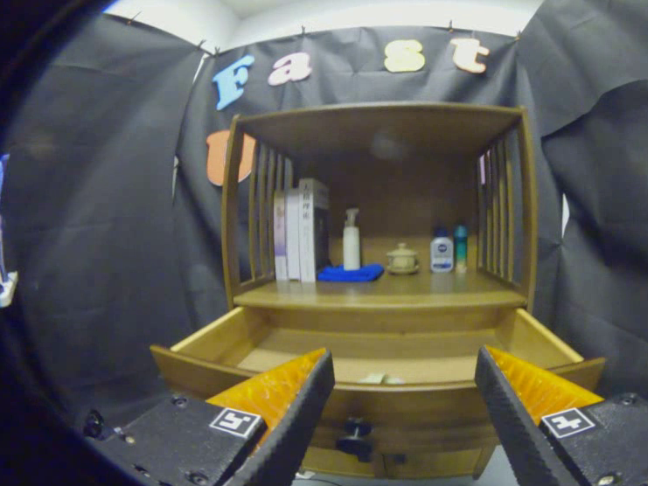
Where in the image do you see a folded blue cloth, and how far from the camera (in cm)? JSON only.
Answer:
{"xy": [350, 276], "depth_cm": 65.8}

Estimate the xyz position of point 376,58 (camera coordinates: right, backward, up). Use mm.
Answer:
(166, -1074, 1033)

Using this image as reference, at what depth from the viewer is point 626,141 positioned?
0.365 m

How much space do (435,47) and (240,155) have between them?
119.1 centimetres

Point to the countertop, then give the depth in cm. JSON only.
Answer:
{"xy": [380, 296], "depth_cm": 50.8}

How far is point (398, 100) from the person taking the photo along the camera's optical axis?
3.457 ft

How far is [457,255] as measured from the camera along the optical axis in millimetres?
696

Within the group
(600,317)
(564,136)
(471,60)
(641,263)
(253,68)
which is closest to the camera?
(641,263)

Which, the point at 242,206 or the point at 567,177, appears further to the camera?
the point at 242,206

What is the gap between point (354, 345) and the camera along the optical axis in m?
0.516

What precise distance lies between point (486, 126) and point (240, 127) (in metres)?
0.520

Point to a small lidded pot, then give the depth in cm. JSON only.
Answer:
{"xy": [401, 259], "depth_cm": 68.7}

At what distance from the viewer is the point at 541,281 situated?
843mm

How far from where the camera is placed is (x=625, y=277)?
43.3 centimetres

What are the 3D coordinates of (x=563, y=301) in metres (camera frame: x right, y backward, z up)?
(0.874, -0.750, -0.266)

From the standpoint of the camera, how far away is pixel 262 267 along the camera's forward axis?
0.668 m

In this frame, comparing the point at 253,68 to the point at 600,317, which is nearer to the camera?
the point at 600,317

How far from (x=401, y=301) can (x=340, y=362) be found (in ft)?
0.555

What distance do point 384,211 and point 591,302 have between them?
0.781 m

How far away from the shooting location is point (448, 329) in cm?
51.1
